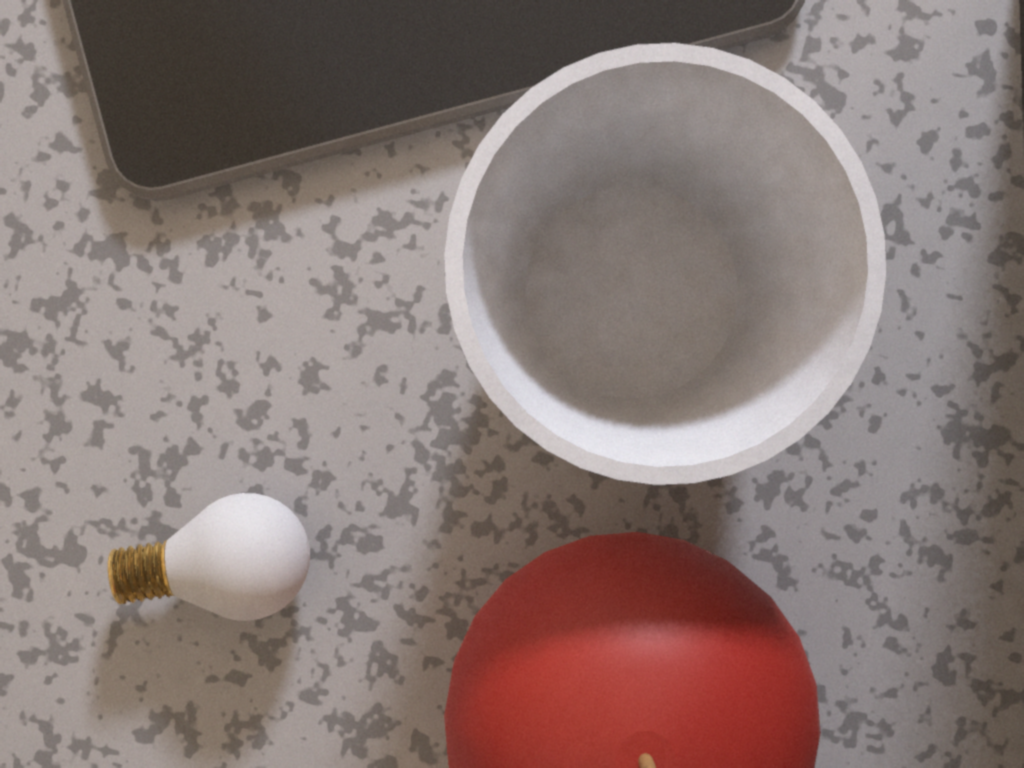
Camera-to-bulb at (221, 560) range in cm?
It's roughly 30.2 cm from the lens.
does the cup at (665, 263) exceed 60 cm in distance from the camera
No
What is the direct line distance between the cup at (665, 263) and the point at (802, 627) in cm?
Estimated: 8.4 cm.
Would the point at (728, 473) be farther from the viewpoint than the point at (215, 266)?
No
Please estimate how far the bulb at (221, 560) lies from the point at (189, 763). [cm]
approx 5.4 cm
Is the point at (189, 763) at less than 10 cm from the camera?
No
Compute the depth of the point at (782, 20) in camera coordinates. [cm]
Roughly 32.1 cm.
